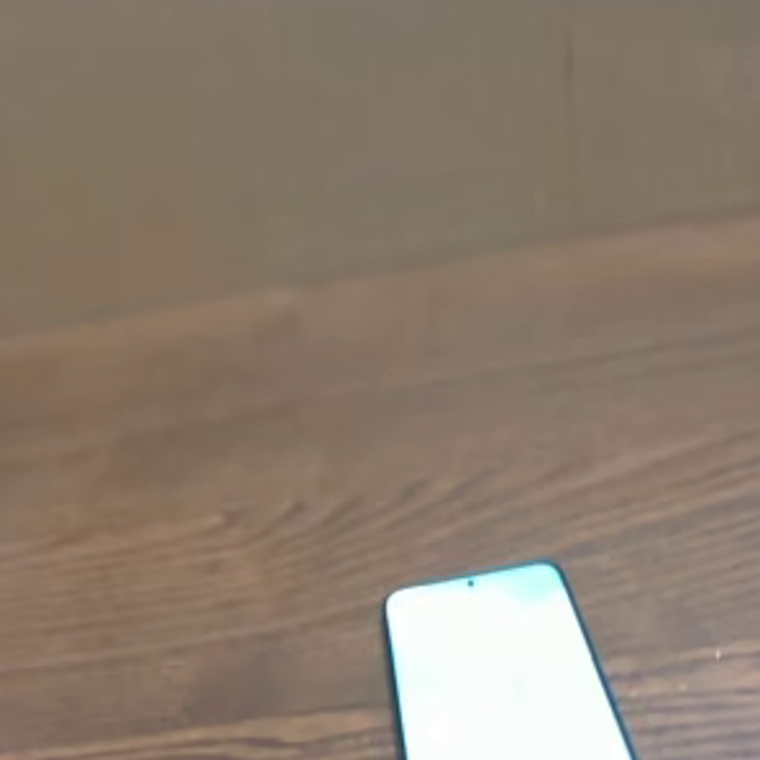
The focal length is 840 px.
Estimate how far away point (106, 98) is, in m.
0.58
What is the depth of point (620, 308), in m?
0.54
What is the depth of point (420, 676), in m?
0.31
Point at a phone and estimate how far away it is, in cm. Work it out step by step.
Location: (495, 666)
Edges: (396, 685), (593, 659)
Size in pixels = √((593 − 396)² + (685 − 659)²) = 199 px
Real size ≈ 7.3 cm
Distance = focal length × real size ÷ size in pixels = 840 × 7.3 ÷ 199 = 30.8 cm
